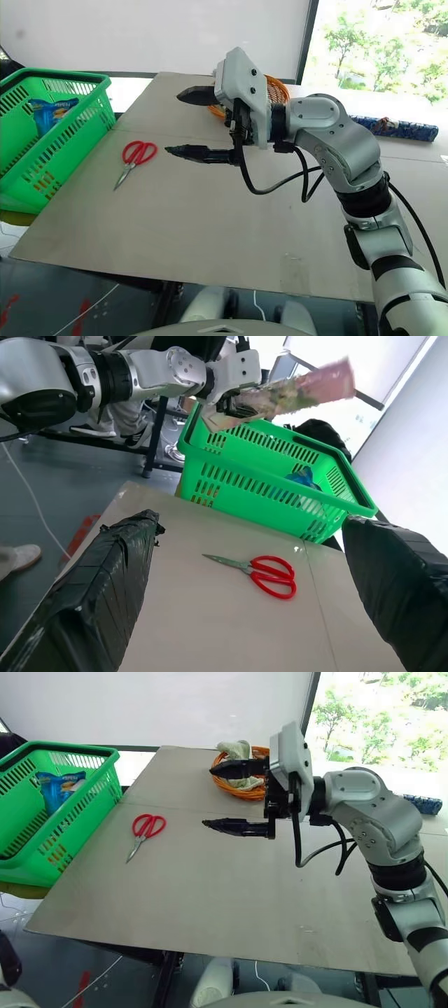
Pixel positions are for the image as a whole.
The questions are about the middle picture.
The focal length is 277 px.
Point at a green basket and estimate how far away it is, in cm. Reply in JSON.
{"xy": [280, 486], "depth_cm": 47.8}
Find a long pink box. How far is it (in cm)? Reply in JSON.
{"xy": [301, 387], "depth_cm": 40.5}
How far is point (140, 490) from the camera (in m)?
0.50
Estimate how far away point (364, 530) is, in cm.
8.7
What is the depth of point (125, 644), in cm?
7.3
